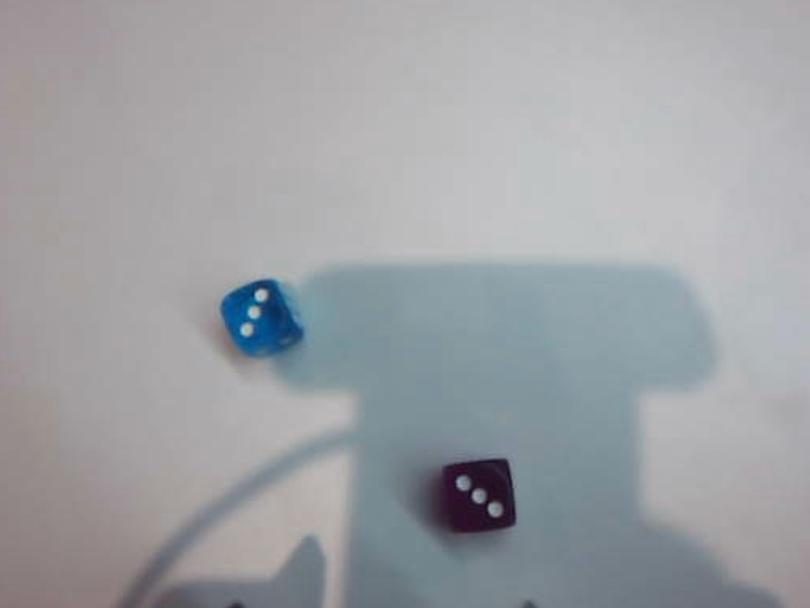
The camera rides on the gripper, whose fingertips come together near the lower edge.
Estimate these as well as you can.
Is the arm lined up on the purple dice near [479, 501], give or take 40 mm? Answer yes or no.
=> Yes.
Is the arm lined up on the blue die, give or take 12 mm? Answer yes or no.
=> No.
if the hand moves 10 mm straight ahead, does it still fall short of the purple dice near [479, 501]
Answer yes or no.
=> Yes.
